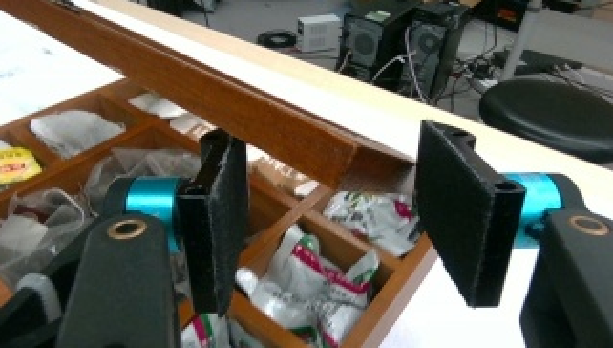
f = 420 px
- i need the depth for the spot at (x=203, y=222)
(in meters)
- 0.079 m
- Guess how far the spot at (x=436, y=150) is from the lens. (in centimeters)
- 9.9 cm
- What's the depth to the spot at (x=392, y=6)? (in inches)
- 63.5 in
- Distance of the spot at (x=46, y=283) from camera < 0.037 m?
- Nope
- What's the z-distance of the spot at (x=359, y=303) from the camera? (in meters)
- 0.186 m
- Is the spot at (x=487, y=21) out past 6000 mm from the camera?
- Nope
